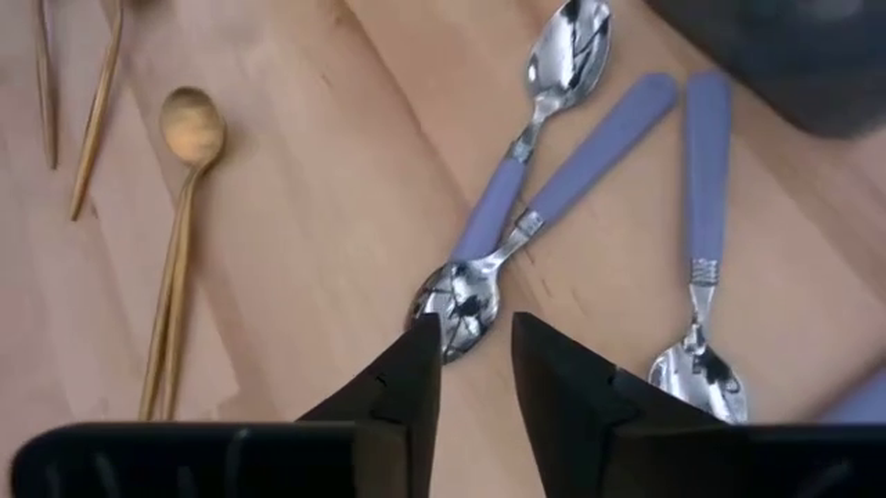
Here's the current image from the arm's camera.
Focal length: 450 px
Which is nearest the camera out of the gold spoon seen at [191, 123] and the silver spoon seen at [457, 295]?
silver spoon
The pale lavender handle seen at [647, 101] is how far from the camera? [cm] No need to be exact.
20
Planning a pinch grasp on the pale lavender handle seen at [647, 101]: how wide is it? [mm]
16
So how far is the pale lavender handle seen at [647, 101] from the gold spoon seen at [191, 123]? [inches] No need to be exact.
9
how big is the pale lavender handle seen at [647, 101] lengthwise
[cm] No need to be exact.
8
